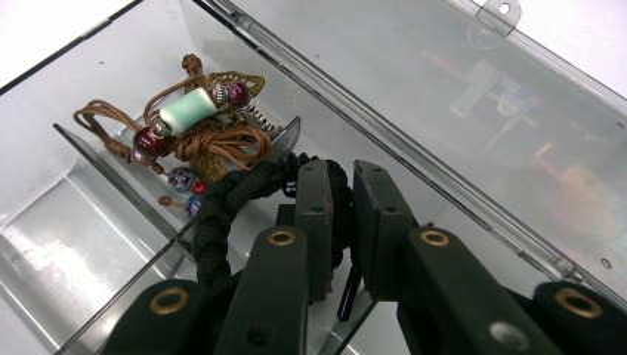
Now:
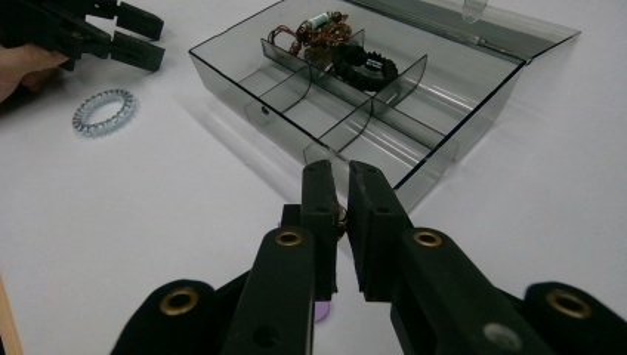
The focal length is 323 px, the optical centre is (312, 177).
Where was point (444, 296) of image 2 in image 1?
on the gripper
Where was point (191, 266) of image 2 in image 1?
out of view
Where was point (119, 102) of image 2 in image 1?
out of view
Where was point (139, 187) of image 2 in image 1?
out of view
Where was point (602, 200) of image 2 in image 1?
out of view
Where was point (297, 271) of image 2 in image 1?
on the gripper
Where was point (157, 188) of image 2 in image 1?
out of view
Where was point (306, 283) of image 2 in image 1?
on the gripper
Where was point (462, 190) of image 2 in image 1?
out of view
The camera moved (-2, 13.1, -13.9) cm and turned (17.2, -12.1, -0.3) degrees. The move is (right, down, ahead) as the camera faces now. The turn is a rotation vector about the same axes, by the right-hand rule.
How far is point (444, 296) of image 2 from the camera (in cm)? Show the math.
In image 1: it moves with the camera, so can't triangulate
Depth by eye: about 5.3 cm
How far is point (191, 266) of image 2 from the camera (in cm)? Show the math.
In image 1: out of view, so can't triangulate
Depth by eye: about 17.8 cm
